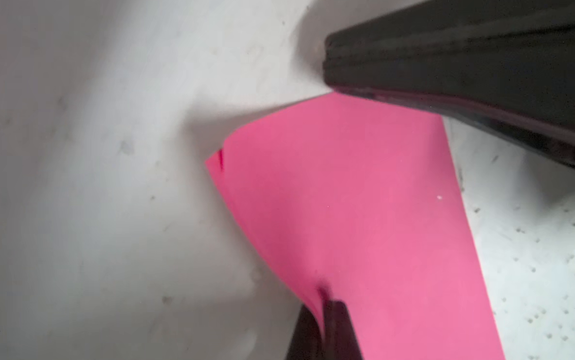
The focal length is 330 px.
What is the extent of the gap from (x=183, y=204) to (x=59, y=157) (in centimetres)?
3.1

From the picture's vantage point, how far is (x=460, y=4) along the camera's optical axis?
5.3cm

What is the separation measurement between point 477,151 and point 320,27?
0.196 feet

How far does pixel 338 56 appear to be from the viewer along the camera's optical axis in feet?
0.243

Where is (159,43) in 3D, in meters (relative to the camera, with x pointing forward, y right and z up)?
(0.084, -0.032, 0.033)

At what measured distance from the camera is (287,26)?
0.275 feet

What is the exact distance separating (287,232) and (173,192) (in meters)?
0.032

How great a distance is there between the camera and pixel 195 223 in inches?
3.75

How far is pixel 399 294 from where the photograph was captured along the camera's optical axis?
0.338ft

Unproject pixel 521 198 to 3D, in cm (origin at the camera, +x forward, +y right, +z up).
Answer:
(9.8, 7.5, -0.6)

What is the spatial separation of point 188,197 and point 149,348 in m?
0.041

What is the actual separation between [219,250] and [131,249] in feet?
0.073

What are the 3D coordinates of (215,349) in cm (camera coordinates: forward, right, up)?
(10.4, -1.9, -4.4)

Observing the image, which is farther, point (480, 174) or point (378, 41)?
point (480, 174)

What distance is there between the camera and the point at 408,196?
96mm

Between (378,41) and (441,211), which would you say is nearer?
(378,41)

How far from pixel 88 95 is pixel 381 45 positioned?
0.072m

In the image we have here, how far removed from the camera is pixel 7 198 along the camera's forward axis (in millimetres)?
91

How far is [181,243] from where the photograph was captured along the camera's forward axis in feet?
0.316

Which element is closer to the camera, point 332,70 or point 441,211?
point 332,70

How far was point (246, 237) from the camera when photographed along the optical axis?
0.318 feet
